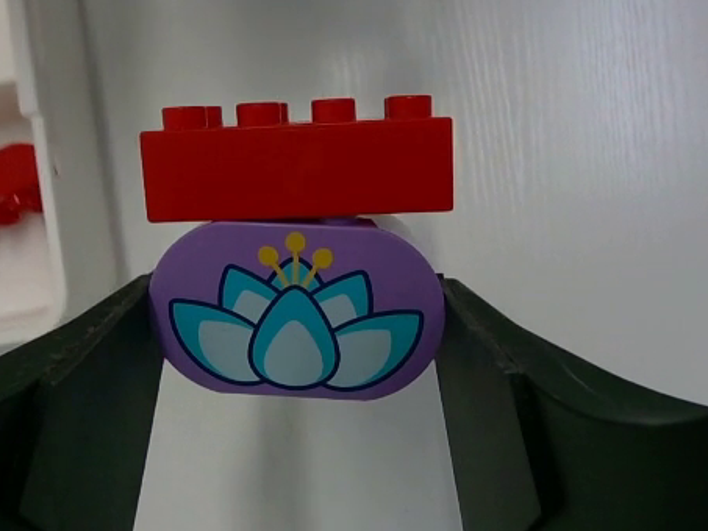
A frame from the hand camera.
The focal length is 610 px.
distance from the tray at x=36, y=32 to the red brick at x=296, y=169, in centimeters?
Approximately 16.3 centimeters.
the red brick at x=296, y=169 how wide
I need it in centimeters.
It's about 1.9 centimeters across.
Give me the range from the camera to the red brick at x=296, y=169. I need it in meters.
It's about 0.122 meters away.
